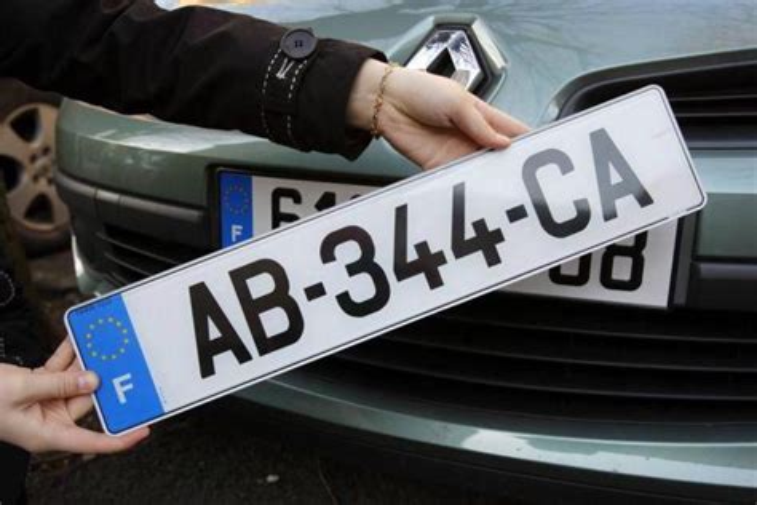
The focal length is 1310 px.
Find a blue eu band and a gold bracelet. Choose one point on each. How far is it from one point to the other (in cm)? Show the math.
Blue eu band: at (115, 363), depth ≈ 111.1 cm
Gold bracelet: at (380, 99), depth ≈ 107.1 cm
Difference in the image plane ≈ 31.4 cm
Depth difference = 111.1 - 107.1 = 4.0 cm
Distance = sqrt(difference in the image plane^2 + depth difference^2) = sqrt(31.4^2 + 4.0^2) = 31.7 cm
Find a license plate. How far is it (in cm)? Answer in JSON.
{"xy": [382, 261], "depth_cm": 108.0}
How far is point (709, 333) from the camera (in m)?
1.16
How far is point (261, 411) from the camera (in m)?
1.32
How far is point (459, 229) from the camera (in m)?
1.07
